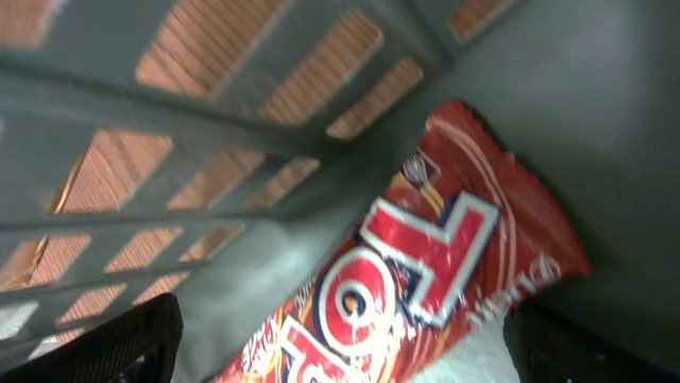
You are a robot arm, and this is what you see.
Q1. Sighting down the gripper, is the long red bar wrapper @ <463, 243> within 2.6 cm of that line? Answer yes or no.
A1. No

